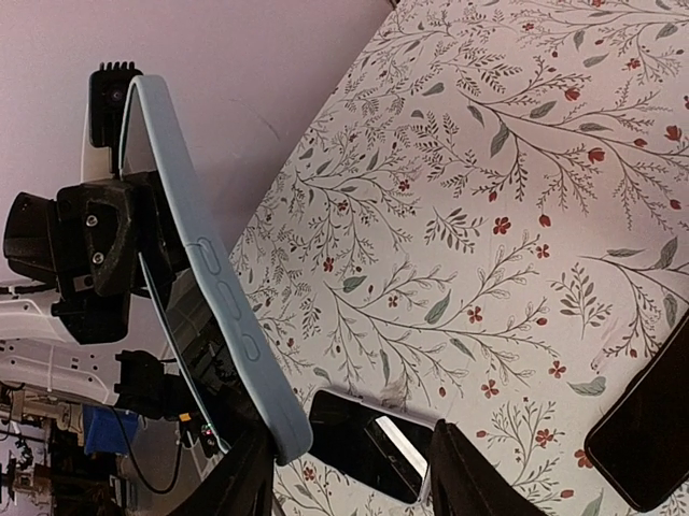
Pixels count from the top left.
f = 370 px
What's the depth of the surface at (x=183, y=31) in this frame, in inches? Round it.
18
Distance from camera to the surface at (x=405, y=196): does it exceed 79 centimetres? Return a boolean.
false
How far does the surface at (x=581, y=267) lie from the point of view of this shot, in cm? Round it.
24
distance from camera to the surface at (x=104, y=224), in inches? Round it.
7
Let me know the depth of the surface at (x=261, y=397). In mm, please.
89
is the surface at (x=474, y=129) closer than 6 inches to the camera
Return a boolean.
false
